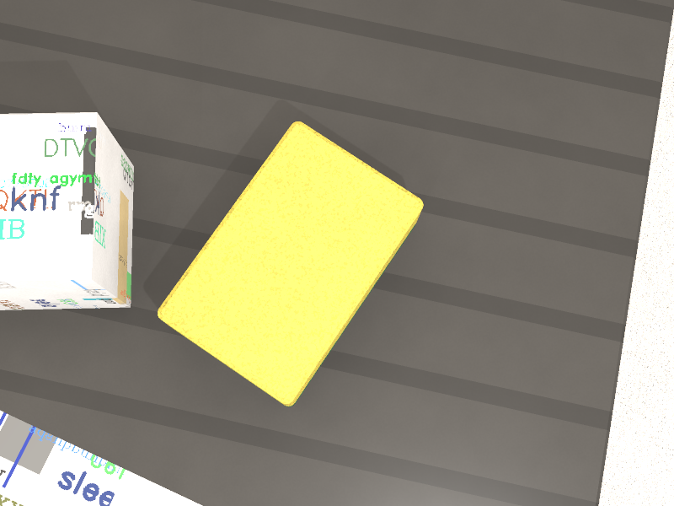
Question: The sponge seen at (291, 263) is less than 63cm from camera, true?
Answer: Yes

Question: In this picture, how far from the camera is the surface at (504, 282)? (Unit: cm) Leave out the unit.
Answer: 41.8

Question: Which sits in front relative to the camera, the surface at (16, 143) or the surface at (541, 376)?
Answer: surface at (16, 143)

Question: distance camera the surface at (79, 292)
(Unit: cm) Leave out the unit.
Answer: 36.9

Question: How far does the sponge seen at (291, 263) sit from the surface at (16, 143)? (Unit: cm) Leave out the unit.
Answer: 12.0

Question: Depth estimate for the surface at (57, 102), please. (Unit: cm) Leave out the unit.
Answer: 43.3

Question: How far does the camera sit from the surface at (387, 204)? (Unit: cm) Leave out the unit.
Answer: 38.9

